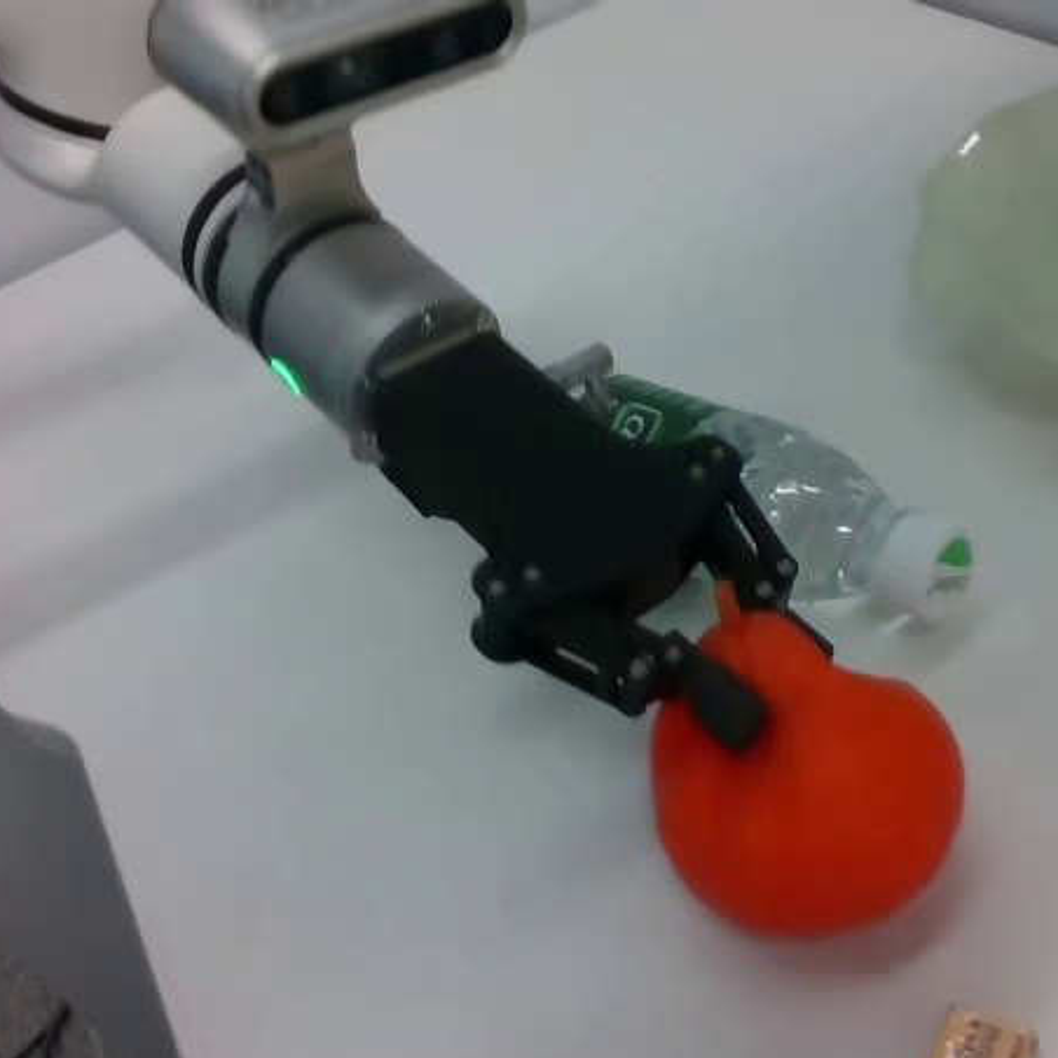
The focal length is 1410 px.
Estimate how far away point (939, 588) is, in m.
0.44
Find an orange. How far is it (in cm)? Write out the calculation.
Location: (815, 804)
Edges: (726, 918), (858, 675)
Apparent size = sqrt((858 - 726)^2 + (918 - 675)^2) = 277 px
Real size ≈ 6.9 cm
Distance from the camera = focal length * real size / apparent size = 1410 * 6.9 / 277 = 35.1 cm
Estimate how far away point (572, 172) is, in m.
0.79
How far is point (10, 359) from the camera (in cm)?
78.4
